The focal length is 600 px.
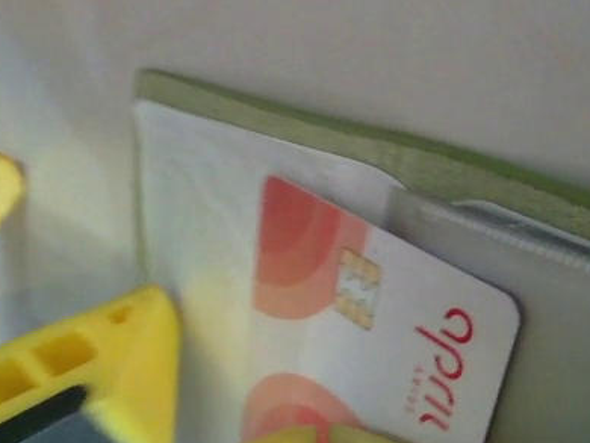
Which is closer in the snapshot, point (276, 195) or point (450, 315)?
point (450, 315)

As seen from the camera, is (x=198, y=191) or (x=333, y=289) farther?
(x=198, y=191)

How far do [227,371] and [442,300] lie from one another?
0.065 meters

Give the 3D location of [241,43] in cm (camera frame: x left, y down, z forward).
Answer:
(1.0, -3.5, 11.7)

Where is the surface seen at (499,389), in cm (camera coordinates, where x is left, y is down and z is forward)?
(-3.2, 2.6, 9.2)

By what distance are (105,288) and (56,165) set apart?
40mm

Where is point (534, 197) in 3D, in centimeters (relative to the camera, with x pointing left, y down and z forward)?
(-3.4, -0.3, 8.2)

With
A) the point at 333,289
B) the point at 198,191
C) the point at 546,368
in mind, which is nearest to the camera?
the point at 546,368

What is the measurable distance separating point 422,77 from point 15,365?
9.1 centimetres

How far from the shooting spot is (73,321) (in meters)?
0.125

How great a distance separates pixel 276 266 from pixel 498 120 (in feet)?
0.178

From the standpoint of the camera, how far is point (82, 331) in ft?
0.401

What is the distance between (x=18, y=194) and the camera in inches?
8.03

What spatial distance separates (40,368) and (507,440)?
85 mm

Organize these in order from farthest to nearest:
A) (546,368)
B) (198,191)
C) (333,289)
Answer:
(198,191)
(333,289)
(546,368)

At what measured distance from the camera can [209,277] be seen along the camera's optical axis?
0.453 feet

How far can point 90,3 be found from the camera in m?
0.152

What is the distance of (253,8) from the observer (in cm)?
11.3

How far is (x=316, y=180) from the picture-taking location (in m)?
0.109

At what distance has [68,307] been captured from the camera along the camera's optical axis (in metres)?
0.199

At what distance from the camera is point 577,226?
0.079 m

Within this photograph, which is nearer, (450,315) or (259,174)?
(450,315)
